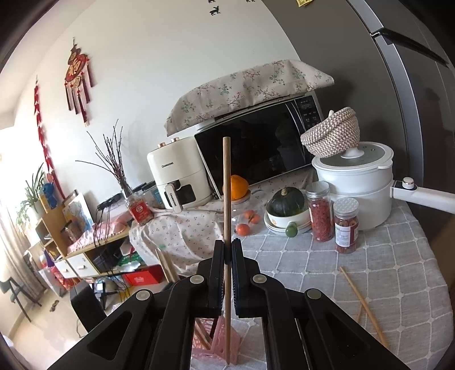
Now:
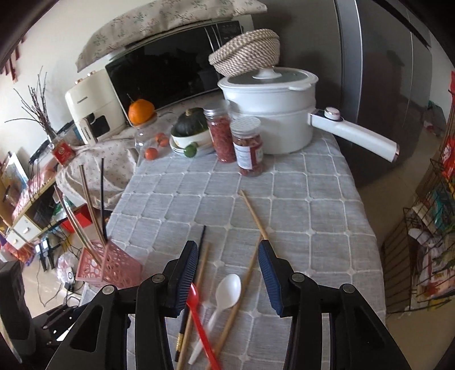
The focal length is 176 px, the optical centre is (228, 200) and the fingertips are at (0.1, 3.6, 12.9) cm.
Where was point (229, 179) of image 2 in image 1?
[327, 257]
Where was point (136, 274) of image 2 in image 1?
[235, 346]
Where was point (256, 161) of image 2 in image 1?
[353, 239]
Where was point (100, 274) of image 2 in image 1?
[212, 346]
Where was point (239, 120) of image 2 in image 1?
[339, 202]
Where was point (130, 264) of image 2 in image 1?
[233, 336]
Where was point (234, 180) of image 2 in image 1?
[332, 257]
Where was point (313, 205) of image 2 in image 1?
[400, 271]
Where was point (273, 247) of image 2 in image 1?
[371, 314]
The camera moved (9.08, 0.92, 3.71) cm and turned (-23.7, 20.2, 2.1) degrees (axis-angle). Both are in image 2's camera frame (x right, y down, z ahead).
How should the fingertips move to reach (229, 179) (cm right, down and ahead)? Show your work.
In image 1: (327, 257)
Lens distortion: too large to triangulate
Estimated depth ≈ 38.5 cm
Right of the camera ≈ 0.1 cm
Down from the camera ≈ -4.5 cm
Offset = (right, down, depth) − fingertips = (0.1, -4.5, 38.5) − (0.1, 3.6, 12.9) = (0.0, -8.1, 25.6) cm
Would closing now pinch that exact spot? no
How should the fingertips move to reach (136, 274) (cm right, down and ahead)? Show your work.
In image 1: (235, 346)
Lens distortion: too large to triangulate
Estimated depth ≈ 26.4 cm
Right of the camera ≈ -16.7 cm
Down from the camera ≈ 13.4 cm
Offset = (right, down, depth) − fingertips = (-16.7, 13.4, 26.4) − (0.1, 3.6, 12.9) = (-16.8, 9.8, 13.5) cm
Would closing now pinch that exact spot? no
